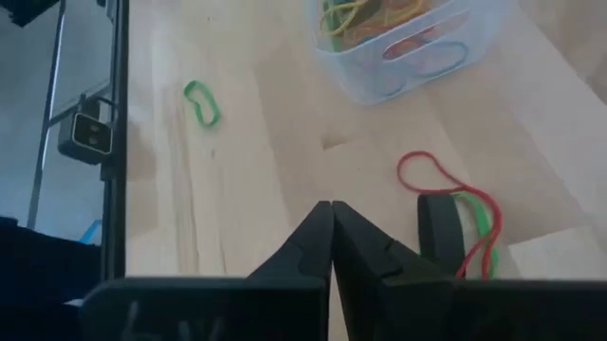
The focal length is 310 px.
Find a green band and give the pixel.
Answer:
[466,213]

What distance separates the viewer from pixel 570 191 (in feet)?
0.62

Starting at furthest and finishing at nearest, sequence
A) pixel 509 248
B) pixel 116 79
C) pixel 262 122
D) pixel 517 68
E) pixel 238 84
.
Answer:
1. pixel 116 79
2. pixel 238 84
3. pixel 262 122
4. pixel 517 68
5. pixel 509 248

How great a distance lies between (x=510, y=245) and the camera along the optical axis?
19.3 centimetres

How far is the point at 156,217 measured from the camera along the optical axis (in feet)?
1.03

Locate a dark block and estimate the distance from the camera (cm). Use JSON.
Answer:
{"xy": [438, 232], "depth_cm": 19.4}

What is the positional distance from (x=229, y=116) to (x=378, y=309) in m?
0.29

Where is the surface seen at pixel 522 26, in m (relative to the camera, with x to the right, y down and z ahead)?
(0.172, -0.111, 0.238)

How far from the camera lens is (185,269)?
28.0cm

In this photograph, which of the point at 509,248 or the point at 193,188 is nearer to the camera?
the point at 509,248

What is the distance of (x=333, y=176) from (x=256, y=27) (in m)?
0.21

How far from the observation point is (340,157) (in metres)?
0.26

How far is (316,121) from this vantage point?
28.1 centimetres

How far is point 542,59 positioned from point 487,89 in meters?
0.04

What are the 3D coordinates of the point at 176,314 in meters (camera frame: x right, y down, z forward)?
(-0.014, 0.017, 0.035)

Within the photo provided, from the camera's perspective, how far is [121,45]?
45.4 cm

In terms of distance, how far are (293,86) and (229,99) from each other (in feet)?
0.24

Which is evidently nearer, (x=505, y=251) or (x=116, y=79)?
(x=505, y=251)

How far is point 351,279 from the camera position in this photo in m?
0.08
